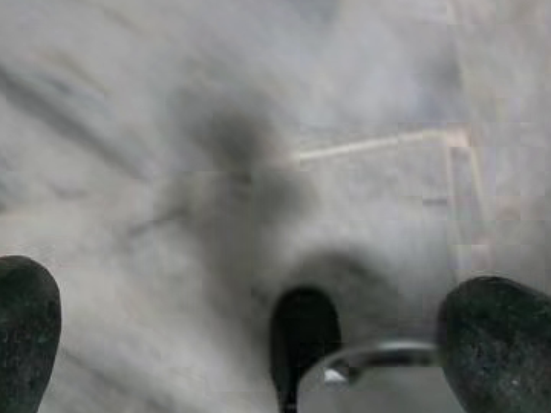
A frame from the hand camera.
[request] From where this photo was taken, how far away is the marbled tile floor @ (170, 61)? Reply in plain English.
[reply] Somewhere near 68 cm.
[request] Any idea how far the marbled tile floor @ (170, 61) is from the spot at (328, 110)? Reply in plain English.
[reply] My estimate is 18 cm.
[request] How far does the camera sit from the spot at (104, 282)? Reply in plain English.
[reply] About 65 cm from the camera.
[request] How much distance separates the camera from the spot at (464, 234)? Reply in plain English.
[reply] The spot at (464, 234) sits about 67 cm away.
[request] How far off is the spot at (397, 65) from whoever took this picture? Reply in plain English.
[reply] That's 69 cm.
[request] Distance of the spot at (499, 25) from the lens? Reply in plain English.
[reply] It's roughly 70 cm from the lens.
